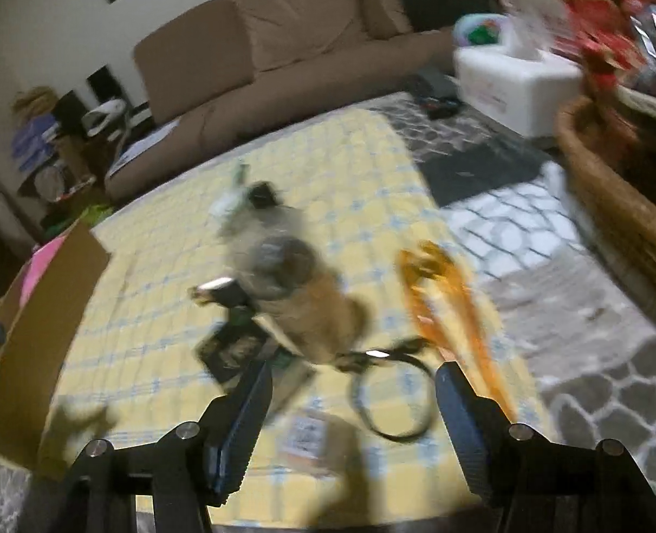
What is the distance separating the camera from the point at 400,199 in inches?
12.04

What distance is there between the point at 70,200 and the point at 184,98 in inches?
29.28

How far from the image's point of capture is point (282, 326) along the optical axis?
7.31 inches

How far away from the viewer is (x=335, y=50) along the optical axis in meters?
1.19

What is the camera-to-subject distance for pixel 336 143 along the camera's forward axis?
444mm

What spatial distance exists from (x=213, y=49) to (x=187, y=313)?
149.4 cm

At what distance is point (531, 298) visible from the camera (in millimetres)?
189

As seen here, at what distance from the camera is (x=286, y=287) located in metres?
0.17

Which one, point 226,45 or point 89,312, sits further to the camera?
point 226,45

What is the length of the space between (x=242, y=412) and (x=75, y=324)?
44.3cm

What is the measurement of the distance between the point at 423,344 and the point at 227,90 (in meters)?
1.54

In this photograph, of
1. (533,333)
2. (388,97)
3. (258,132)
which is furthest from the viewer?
(258,132)

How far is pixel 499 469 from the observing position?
59 millimetres

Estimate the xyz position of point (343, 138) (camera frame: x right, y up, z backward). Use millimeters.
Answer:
(19, 180, -448)

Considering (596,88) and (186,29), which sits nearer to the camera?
(596,88)

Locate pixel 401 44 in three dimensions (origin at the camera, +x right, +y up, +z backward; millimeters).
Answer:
(236, 764, -945)

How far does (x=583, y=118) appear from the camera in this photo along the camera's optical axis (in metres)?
0.22

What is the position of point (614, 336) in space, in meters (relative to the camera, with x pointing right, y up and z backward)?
(0.171, -0.041, -0.143)

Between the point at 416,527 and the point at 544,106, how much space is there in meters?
0.36

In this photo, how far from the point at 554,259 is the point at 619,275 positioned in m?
0.05

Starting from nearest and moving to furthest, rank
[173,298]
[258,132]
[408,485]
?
[408,485], [173,298], [258,132]

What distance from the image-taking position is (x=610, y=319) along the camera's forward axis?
15.0 centimetres
